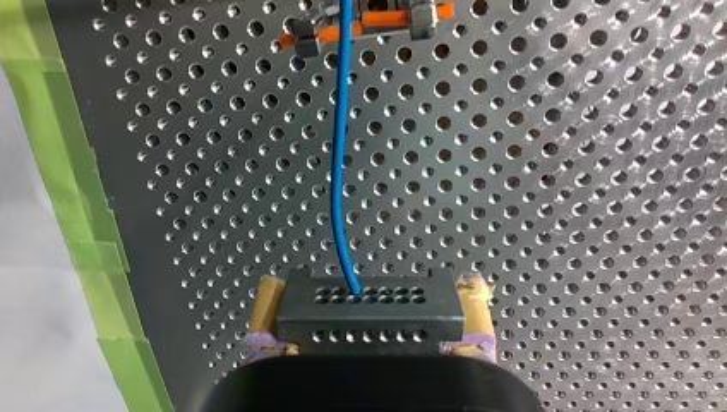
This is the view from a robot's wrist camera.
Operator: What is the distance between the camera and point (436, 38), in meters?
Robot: 0.275 meters
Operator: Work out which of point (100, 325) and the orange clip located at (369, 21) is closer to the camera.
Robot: the orange clip located at (369, 21)
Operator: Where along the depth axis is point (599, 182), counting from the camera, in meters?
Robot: 0.305 meters
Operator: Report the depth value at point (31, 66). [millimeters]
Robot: 307 millimeters
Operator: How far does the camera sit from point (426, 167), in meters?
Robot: 0.314 meters
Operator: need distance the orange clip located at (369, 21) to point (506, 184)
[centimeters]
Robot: 21.2 centimeters
